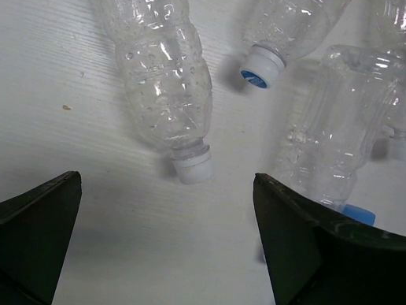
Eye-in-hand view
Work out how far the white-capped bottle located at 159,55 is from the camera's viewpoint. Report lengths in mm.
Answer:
206 mm
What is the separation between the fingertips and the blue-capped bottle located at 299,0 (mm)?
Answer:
185 mm
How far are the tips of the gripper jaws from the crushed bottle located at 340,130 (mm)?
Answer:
201 mm
